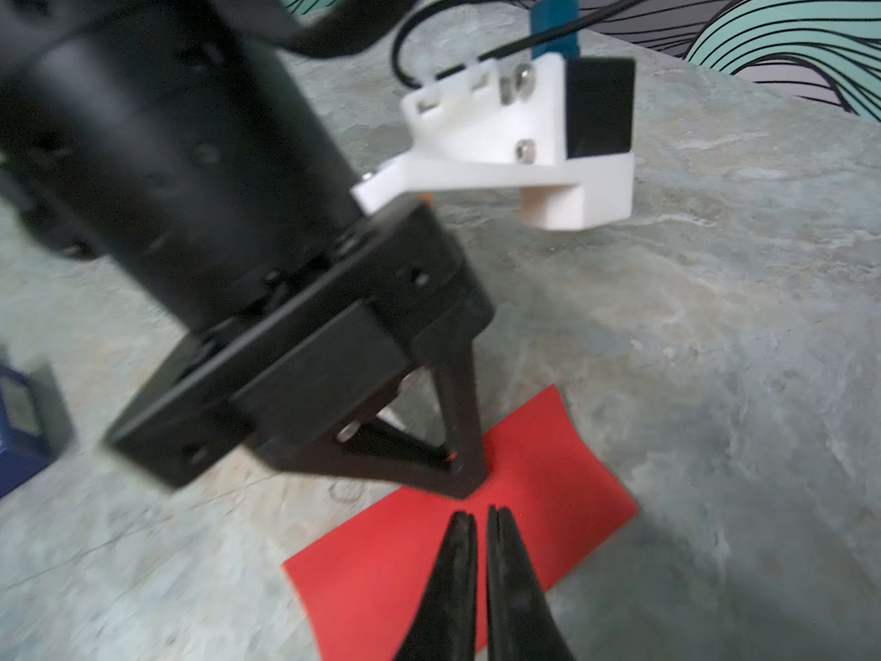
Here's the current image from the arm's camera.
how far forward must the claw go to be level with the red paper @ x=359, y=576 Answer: approximately 2.2 centimetres
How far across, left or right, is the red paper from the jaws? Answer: 4.3 centimetres left
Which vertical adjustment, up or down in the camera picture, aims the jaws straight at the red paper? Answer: down
